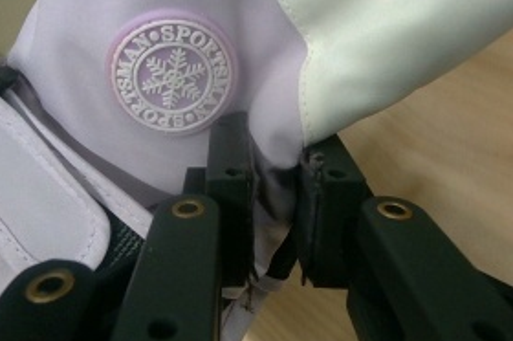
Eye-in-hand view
Looking from the camera, where would a wedge on the glove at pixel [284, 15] stop it from drifting sideways into the round snowflake badge, left or right?
left
From the camera's view, which side of the glove should you push, left or right, to slide it away from the round snowflake badge?
left
